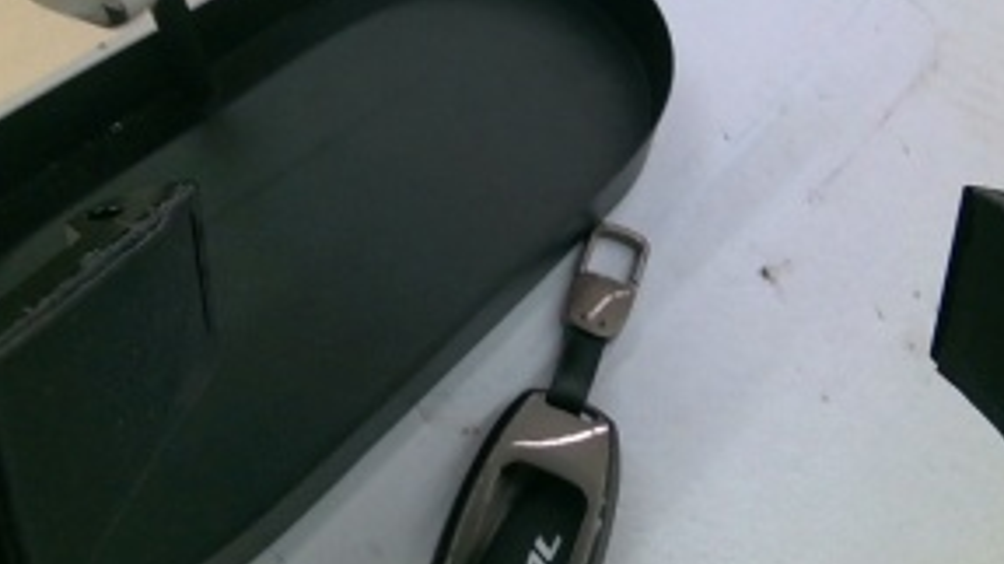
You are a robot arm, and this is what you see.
Question: How wide is the metal clip at [603, 296] where the fingers would close on it? Reply in plain English.
Answer: To grasp the metal clip at [603, 296], the gripper must open about 0.8 in.

Question: What distance is the metal clip at [603, 296] from the camera at? Reply in plain English.
Answer: From where the picture was taken, the metal clip at [603, 296] is about 9.6 in away.

